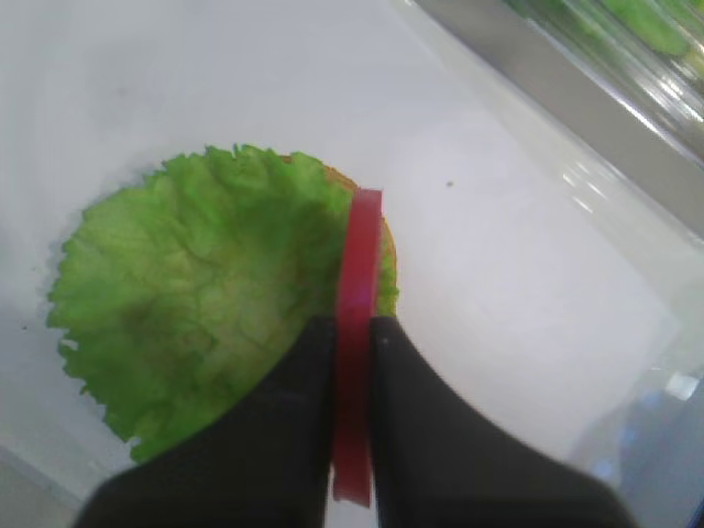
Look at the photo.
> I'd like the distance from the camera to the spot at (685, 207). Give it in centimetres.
22.6 cm.
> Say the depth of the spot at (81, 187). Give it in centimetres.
19.5 cm.
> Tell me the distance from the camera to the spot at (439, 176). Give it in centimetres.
21.6 cm.
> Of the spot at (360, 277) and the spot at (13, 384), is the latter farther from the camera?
Yes.
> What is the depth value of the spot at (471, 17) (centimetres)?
21.0 cm.
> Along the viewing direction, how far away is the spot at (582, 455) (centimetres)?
22.1 cm.
